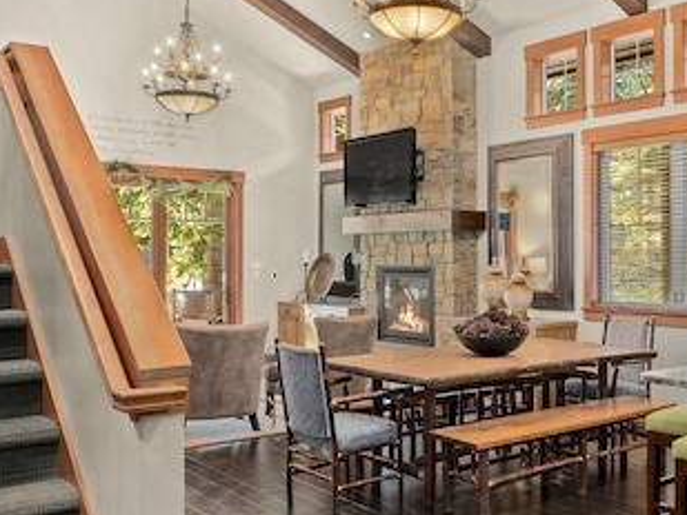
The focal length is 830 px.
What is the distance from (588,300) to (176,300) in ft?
13.9

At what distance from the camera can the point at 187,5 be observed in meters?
9.84

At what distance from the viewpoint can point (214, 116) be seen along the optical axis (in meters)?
10.7

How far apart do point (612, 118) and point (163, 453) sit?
19.0 ft

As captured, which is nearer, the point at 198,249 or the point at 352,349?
the point at 352,349

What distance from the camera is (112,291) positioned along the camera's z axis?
250 centimetres

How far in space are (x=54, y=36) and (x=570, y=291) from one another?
20.4 ft

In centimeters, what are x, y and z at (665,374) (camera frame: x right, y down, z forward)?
(128, 46, 317)

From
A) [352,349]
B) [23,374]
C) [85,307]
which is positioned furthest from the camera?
[352,349]

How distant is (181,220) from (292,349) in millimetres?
6379

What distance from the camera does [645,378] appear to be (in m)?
3.16

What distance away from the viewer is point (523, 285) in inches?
205

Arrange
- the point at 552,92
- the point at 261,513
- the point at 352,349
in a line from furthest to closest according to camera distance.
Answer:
the point at 552,92 > the point at 352,349 > the point at 261,513

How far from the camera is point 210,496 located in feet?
15.8

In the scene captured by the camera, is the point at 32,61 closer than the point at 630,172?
Yes

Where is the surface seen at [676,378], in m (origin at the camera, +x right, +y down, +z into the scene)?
(1.29, 0.47, 3.09)

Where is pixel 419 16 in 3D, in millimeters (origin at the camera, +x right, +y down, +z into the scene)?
(460, -1440, 4959)

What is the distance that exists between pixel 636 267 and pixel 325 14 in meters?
4.46

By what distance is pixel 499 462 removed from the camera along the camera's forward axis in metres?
5.08

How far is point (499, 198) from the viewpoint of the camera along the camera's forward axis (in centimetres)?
819

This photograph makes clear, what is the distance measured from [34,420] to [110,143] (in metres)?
7.32

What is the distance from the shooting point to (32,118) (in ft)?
10.5

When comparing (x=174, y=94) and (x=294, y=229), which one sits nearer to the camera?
(x=174, y=94)
